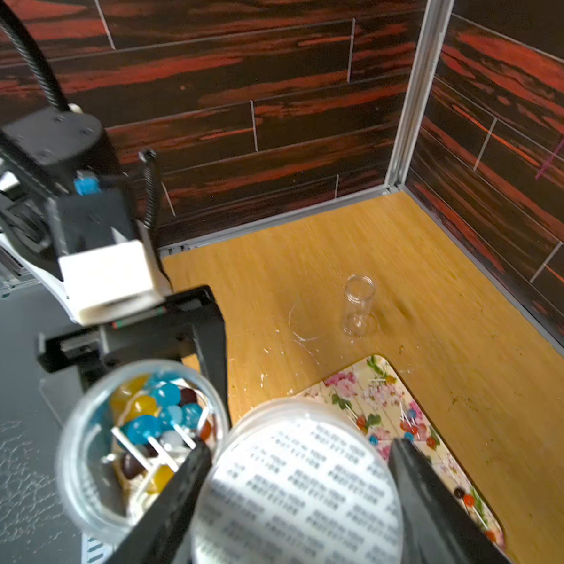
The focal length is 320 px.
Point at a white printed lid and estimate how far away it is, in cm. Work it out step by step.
Position in the image: (298, 496)
Opposite edges: (202, 488), (395, 488)
Apparent span = 395 − 202 = 193 px
True span ≈ 4.7 cm
Depth = focal length × true span / apparent span = 320 × 4.7 / 193 = 7.8 cm
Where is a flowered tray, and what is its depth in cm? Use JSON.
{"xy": [367, 392], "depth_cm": 55.2}
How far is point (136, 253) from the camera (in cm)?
12.7
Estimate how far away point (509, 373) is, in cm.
57.4
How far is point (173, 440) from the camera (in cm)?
16.3
